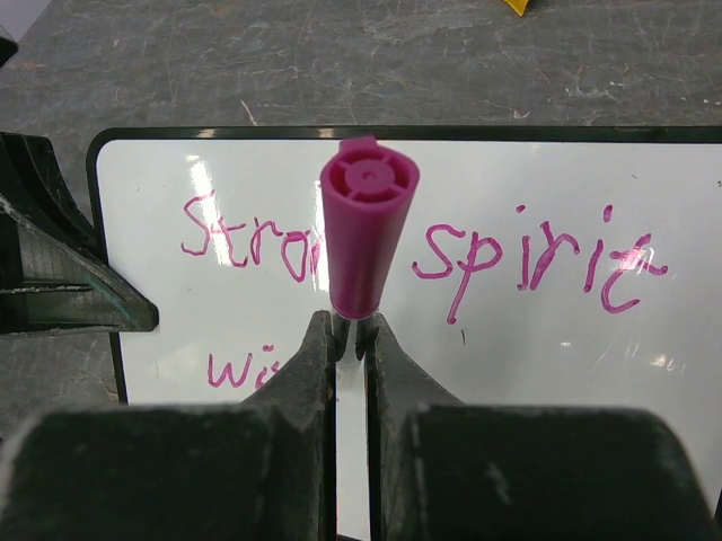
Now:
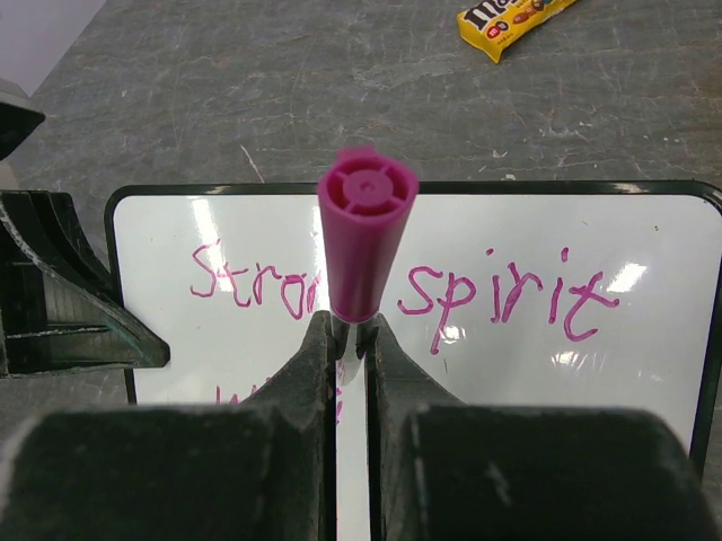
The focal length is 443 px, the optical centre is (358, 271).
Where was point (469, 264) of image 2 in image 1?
[496, 222]
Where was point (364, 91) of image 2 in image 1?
[375, 45]
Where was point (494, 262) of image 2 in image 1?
[525, 220]
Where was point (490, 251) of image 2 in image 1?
[521, 208]
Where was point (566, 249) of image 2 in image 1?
[610, 207]
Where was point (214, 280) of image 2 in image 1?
[208, 236]
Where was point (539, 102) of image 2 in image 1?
[566, 59]
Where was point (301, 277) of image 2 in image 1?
[304, 235]
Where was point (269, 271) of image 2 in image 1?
[268, 226]
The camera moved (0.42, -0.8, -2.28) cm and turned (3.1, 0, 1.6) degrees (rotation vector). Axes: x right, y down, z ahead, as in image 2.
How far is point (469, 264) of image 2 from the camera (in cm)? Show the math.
Same point in image 1: (496, 222)
Lens distortion: small
Without the rotation = (496, 222) rotated by (-3.1, 0, -1.6) degrees = (494, 242)
Disparity in x = 494 − 469 = 25 px
Pixels from centre = 494 − 358 = 136 px
Depth = (focal length × move right − pixels from centre × move ahead) / disparity = (443 × 0.42 − 136 × (-2.28)) / 25 = (186.06 − (-310.08)) / 25 = 496.14 / 25 = 19.8 cm
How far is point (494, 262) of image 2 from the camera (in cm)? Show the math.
Same point in image 1: (525, 220)
Lens distortion: small
Without the rotation = (525, 220) rotated by (-3.1, 0, -1.6) degrees = (523, 240)
Disparity in x = 523 − 494 = 29 px
Pixels from centre = 523 − 358 = 165 px
Depth = (focal length × move right − pixels from centre × move ahead) / disparity = (443 × 0.42 − 165 × (-2.28)) / 29 = (186.06 − (-376.2)) / 29 = 562.26 / 29 = 19.4 cm
